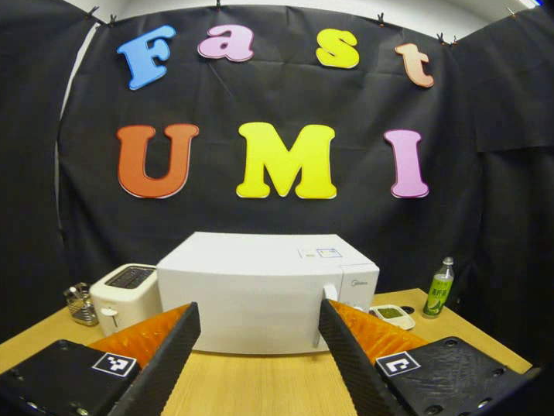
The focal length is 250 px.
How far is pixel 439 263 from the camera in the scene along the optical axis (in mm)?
896

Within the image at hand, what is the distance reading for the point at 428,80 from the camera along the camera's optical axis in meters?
0.83

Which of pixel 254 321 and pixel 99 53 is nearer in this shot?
pixel 254 321

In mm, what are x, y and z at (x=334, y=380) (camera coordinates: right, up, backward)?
(116, -379, -358)

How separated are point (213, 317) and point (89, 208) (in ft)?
2.35

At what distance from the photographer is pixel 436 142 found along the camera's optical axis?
0.85 meters

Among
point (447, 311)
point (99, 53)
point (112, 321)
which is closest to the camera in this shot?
point (112, 321)

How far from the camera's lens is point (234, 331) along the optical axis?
41.8 cm

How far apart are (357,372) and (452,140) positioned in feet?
3.77

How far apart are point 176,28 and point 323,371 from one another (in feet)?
4.59

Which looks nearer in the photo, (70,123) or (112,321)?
(112,321)

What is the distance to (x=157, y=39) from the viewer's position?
2.370 ft

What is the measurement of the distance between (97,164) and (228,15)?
0.91 metres

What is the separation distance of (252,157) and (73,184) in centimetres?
72.0

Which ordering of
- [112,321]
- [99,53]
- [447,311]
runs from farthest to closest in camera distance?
[99,53]
[447,311]
[112,321]

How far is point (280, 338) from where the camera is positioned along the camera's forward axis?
0.43 m

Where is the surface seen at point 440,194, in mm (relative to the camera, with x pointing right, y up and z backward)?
(683, 54, -868)

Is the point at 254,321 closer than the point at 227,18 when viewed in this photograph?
Yes

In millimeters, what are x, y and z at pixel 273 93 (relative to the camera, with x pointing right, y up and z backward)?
(-8, 476, -819)

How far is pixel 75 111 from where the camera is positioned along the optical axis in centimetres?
69.2

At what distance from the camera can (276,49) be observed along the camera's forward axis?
0.80m

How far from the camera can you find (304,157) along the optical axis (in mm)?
838

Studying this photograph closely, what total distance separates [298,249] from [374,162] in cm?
51.9
